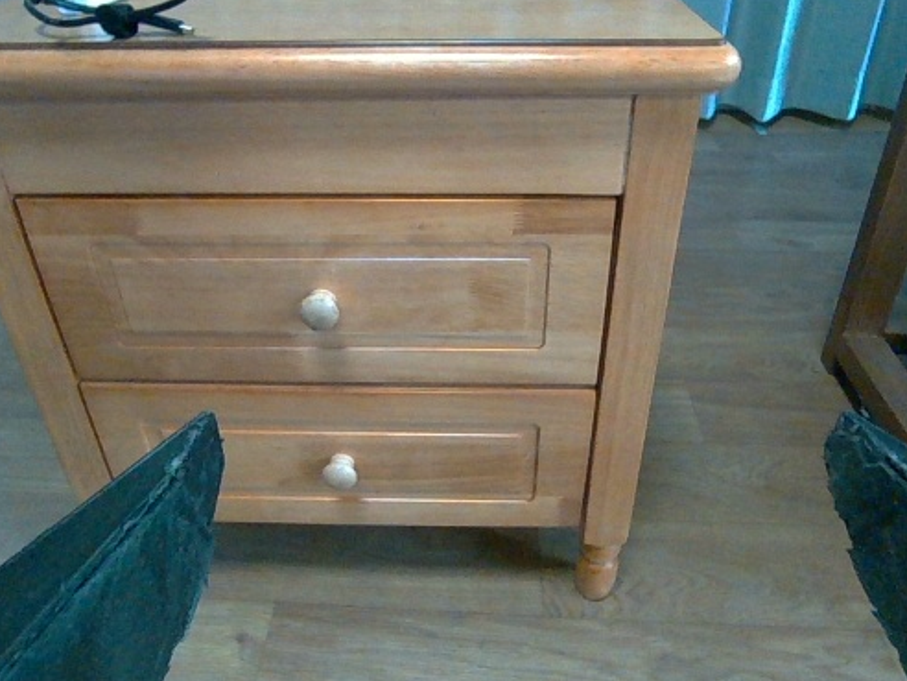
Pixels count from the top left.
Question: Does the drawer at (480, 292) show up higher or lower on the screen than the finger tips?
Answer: Higher.

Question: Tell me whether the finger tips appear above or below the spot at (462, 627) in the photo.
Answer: Above.

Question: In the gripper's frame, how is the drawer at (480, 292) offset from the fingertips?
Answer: Right by 0.9 cm, then down by 18.2 cm, then forward by 32.5 cm.

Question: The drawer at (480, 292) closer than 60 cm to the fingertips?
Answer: Yes.

